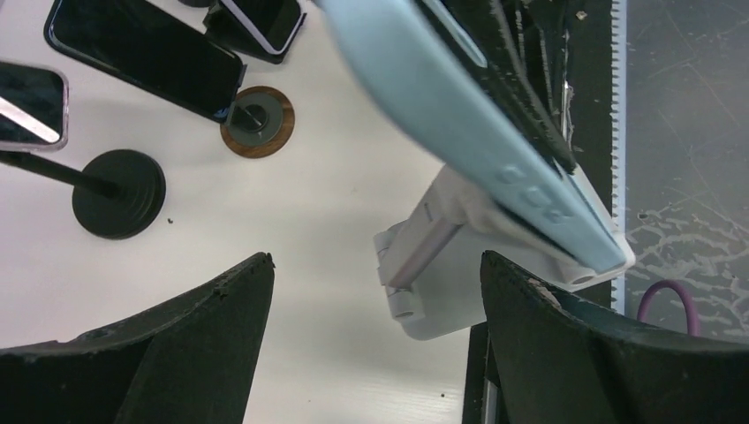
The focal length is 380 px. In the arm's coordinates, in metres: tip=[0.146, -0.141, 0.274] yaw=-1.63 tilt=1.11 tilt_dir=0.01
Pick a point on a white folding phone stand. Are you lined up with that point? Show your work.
White folding phone stand: pixel (433, 283)
Where the gripper would land if it went straight down: (384, 267)
Gap right in the picture: about 0.021 m
Gap up in the picture: about -0.008 m
Picture right, in the arm's axes = (cos(yaw), sin(yaw)) = (cos(-1.63), sin(-1.63)) = (-0.059, -0.998)
Picture up, in the arm's axes = (-sin(yaw), cos(yaw)) = (0.998, -0.059)
Move = gap right * picture right + gap up * picture up = 0.021 * (-0.059, -0.998) + (-0.008) * (0.998, -0.059) = (-0.009, -0.020) m
Goal = tip + move = (0.146, -0.141) + (-0.009, -0.020) = (0.137, -0.161) m
Length of the move = sqrt((-0.009)^2 + (-0.020)^2) = 0.022 m
Lined up (within 0.02 m)? 0.022 >= 0.02, so no
